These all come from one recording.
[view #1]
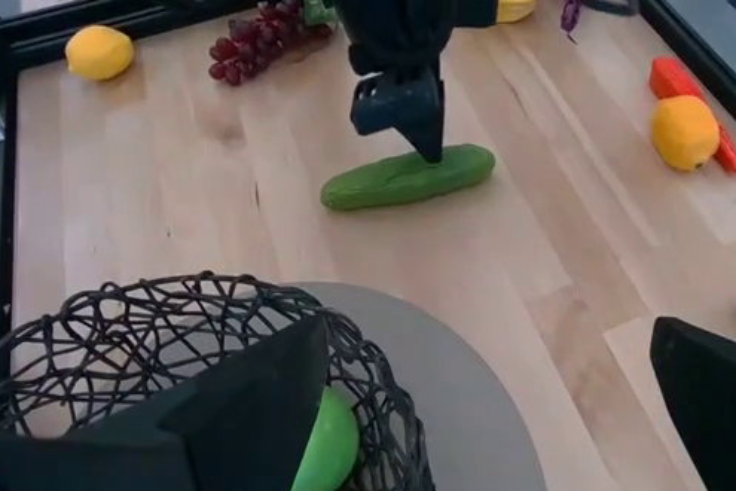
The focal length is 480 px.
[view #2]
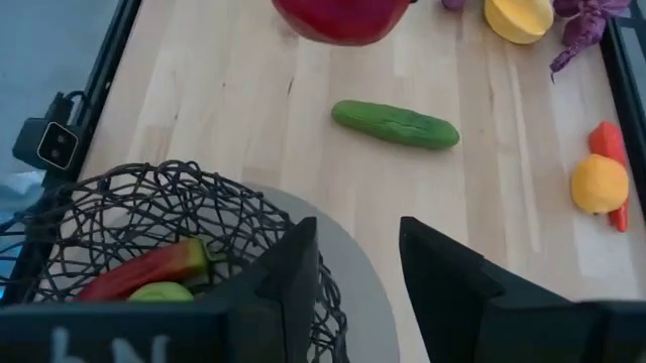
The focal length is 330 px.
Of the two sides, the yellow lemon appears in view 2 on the right.
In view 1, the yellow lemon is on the left.
